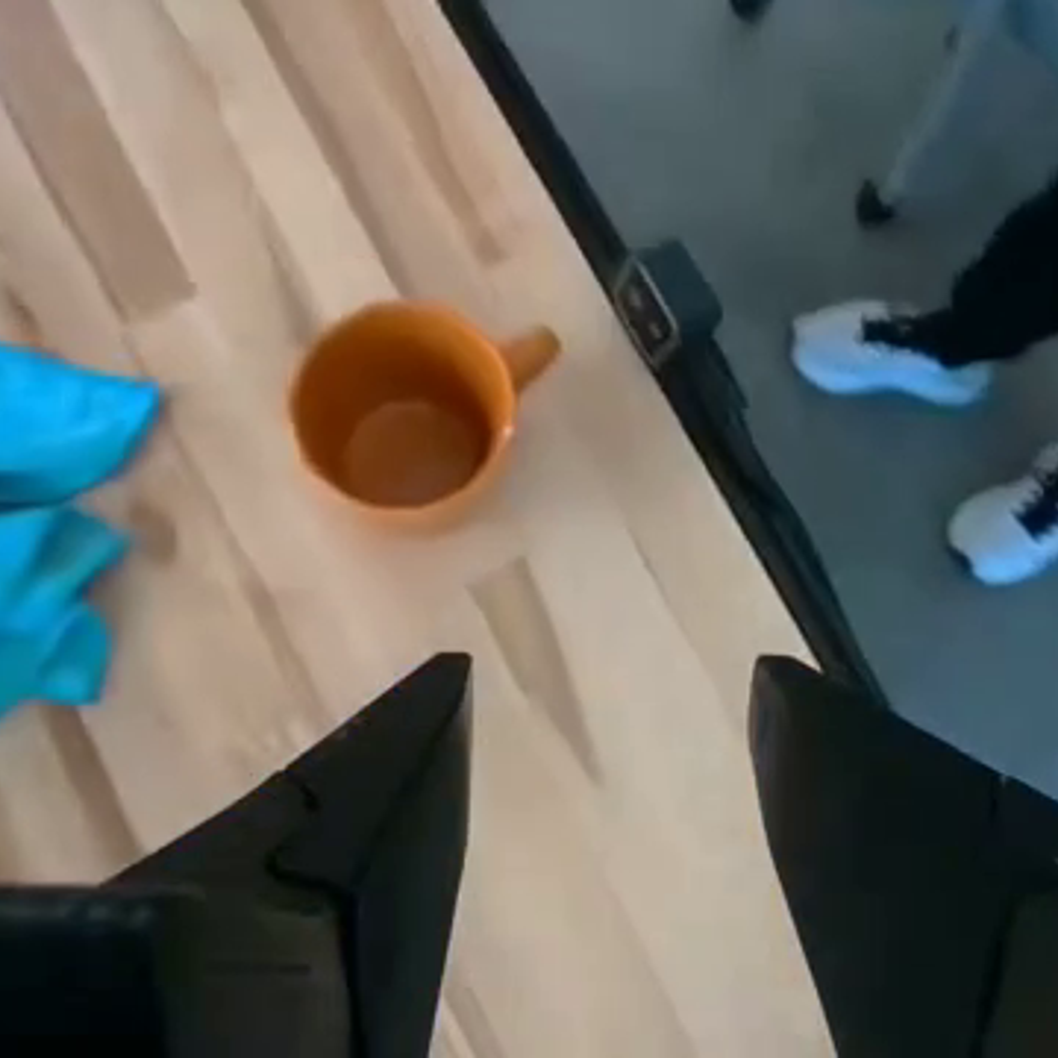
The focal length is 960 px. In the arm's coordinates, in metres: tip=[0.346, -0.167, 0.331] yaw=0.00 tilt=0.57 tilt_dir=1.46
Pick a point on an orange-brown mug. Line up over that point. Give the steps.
Orange-brown mug: at (407, 383)
Spot straight below the gripper: (510, 735)
Offset right in the image ≈ -0.052 m
Offset up in the image ≈ 0.164 m
Image right, in the arm's axes = (cos(yaw), sin(yaw)) = (cos(0.00), sin(0.00)) = (1.000, 0.000)
Image up, in the arm's axes = (-sin(yaw), cos(yaw)) = (0.000, 1.000)
Move = offset right × image right + offset up × image up = -0.052 × (1.000, 0.000) + 0.164 × (0.000, 1.000) = (-0.052, 0.164) m
New position = tip + move = (0.346, -0.167) + (-0.052, 0.164) = (0.294, -0.003) m
Length of the move = √((-0.052)² + 0.164²) = 0.172 m
Lined up before moving (within 0.02 m)? 0.172 ≥ 0.02, so no
